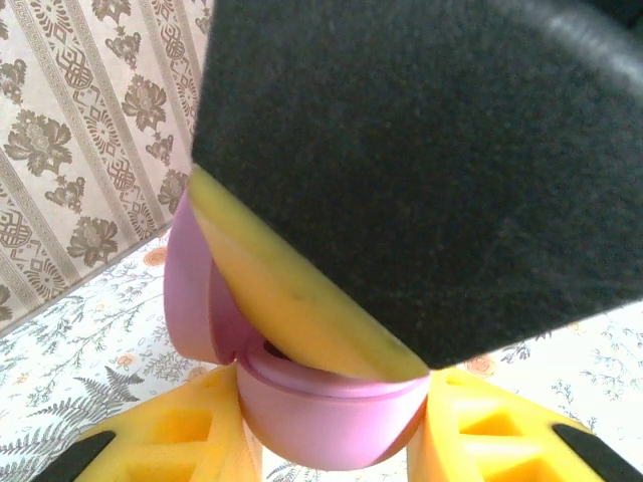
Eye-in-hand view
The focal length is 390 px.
Operator: Estimate the distance from the camera to the point at column 510, row 250. (in centimeters) No need to be exact. Spell it out.
Robot: Three centimetres.
Operator: The pinkish-purple charging case located at column 332, row 412 — depth (centimeters)? No need to be exact. Spell it out.
Robot: Six centimetres.
Operator: Find the depth of the point at column 169, row 191. (in centimeters) No need to be exact. Spell it out.
Robot: Sixty centimetres.
Operator: What's the camera depth reading for the point at column 7, row 340 (centimeters)? No need to be exact. Spell it out.
Robot: Forty-one centimetres.
Operator: Which of the two, the point at column 142, row 149 or the point at column 526, row 138, is further from the camera?
Robot: The point at column 142, row 149.
